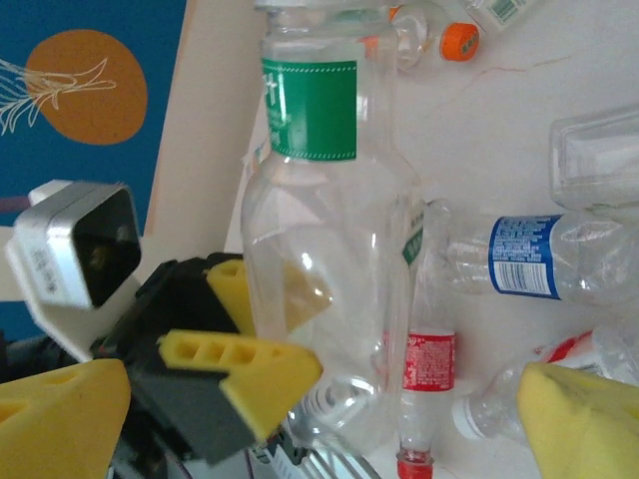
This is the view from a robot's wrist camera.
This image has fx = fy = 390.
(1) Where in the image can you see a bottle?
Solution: [319, 259]
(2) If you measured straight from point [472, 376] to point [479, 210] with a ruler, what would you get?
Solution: 5.7 in
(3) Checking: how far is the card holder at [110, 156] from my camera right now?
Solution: I'd need a view that shows the card holder, and this one doesn't.
